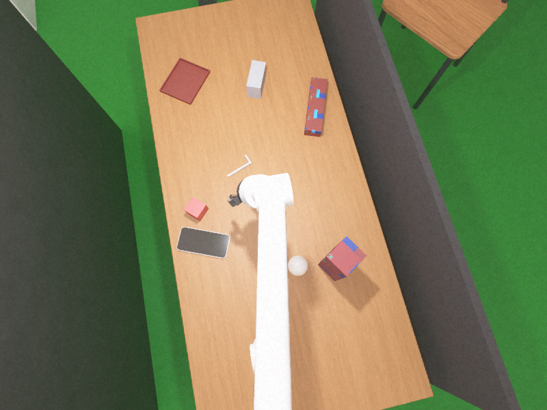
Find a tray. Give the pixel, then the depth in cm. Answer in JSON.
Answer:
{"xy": [184, 80], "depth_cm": 122.1}

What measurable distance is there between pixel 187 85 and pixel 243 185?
0.604 metres

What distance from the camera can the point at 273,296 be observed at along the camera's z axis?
552mm

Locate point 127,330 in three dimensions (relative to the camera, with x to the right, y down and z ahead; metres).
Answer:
(-0.595, 0.511, 1.482)

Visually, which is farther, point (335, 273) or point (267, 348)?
point (335, 273)

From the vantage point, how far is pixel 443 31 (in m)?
1.619

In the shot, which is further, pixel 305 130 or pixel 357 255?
pixel 305 130

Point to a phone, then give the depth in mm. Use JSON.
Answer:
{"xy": [203, 242], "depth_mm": 1072}

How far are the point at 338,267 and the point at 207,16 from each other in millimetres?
1000

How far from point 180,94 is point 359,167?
0.632 metres

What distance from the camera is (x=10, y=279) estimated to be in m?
0.869

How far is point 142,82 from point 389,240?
1640 millimetres

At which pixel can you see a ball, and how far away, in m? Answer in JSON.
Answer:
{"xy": [297, 265], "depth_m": 1.007}

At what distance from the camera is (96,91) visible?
6.729 feet

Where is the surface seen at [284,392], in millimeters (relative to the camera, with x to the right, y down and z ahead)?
(15, 246, 477)

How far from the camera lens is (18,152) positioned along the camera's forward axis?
3.321 feet

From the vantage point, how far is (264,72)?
119.1cm

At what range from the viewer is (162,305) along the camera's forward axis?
1.746 meters

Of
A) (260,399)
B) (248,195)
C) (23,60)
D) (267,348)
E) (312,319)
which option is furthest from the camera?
(23,60)

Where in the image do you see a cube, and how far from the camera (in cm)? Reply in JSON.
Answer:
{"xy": [196, 208], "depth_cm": 105.9}

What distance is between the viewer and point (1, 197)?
0.901m
